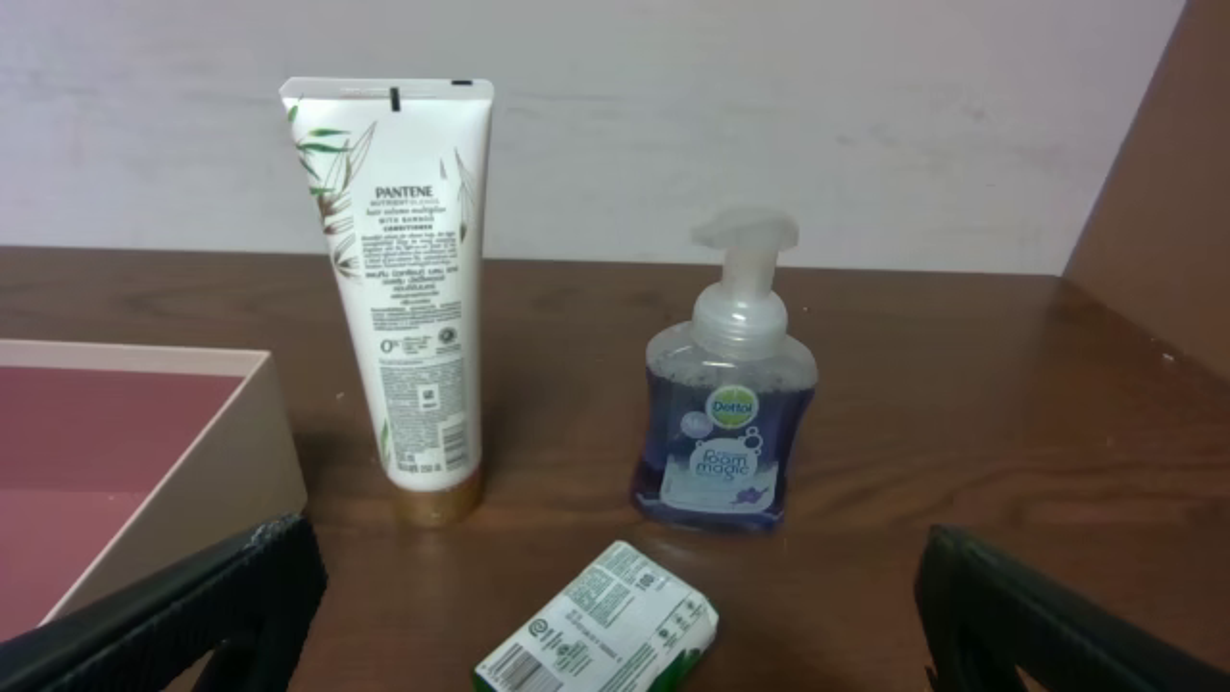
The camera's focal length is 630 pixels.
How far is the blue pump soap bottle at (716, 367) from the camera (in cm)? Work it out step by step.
Actual span ≈ 7.6 cm
Endpoints: (649, 361), (815, 378)
Span in the image = √((815 − 649)² + (378 − 361)²) = 167 px
Distance from the camera = focal length × actual span ÷ span in the image = 630 × 7.6 ÷ 167 = 28.7 cm
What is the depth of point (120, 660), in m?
0.061
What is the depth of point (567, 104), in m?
0.532
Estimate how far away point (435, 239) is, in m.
0.252
